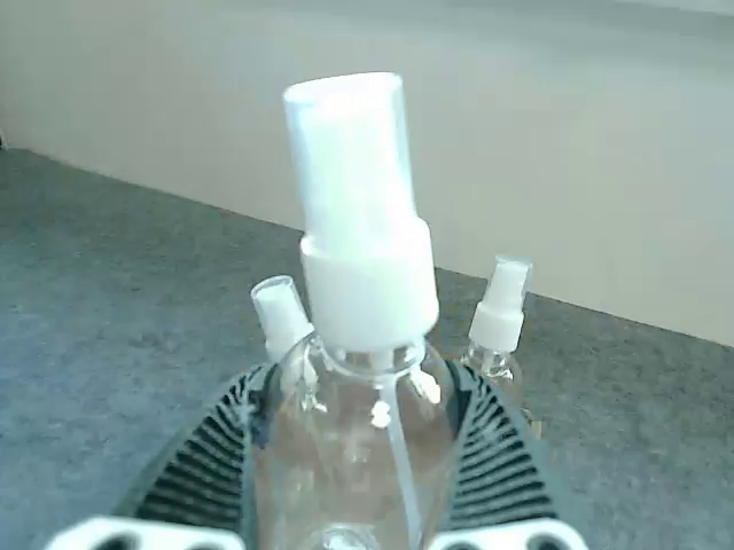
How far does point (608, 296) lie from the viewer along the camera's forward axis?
1.471 feet

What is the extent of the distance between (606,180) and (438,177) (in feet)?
0.443

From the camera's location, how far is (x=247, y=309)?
426mm

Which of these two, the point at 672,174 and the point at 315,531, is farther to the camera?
the point at 672,174

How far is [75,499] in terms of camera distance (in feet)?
0.926

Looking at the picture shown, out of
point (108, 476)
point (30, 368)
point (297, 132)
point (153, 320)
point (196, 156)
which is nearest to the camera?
point (297, 132)

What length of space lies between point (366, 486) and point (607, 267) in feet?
1.277

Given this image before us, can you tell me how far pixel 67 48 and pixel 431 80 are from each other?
0.406 m

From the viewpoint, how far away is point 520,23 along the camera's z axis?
0.372 m

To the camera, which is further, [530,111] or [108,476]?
[530,111]

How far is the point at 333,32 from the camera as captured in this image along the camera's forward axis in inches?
16.89

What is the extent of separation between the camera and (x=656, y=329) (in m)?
0.441

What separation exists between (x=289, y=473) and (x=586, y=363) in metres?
0.347

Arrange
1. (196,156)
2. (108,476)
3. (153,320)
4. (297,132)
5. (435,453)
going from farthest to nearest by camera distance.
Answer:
(196,156) > (153,320) > (108,476) > (435,453) > (297,132)

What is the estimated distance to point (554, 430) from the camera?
1.131 feet

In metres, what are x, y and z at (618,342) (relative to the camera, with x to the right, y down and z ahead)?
(0.195, 0.054, 0.425)

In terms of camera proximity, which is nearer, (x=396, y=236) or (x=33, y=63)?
(x=396, y=236)

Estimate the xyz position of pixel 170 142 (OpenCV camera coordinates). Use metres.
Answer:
(-0.225, -0.143, 0.556)

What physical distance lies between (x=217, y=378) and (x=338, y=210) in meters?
0.310

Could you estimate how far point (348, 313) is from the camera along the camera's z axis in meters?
0.089

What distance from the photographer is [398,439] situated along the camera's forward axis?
100 mm

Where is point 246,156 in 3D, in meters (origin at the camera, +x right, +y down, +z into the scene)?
(-0.136, -0.121, 0.526)

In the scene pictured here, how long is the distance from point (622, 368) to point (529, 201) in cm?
15.1
